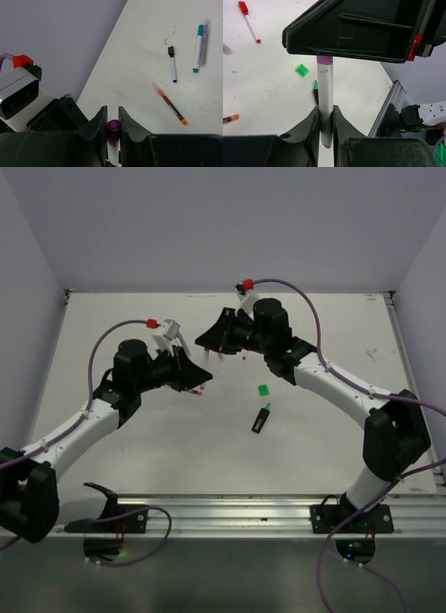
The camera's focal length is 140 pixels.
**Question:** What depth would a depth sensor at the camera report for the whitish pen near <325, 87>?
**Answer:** 10.9 cm.

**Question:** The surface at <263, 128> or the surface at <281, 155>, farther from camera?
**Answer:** The surface at <263, 128>.

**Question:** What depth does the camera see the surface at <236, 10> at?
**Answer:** 31.9 cm.

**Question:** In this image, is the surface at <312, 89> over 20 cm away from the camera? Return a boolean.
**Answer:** True

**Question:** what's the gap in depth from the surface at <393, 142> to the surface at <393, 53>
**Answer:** 6.3 cm.

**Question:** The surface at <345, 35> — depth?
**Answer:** 8.6 cm.

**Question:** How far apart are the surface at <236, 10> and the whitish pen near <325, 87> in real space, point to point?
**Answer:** 35.9 cm.

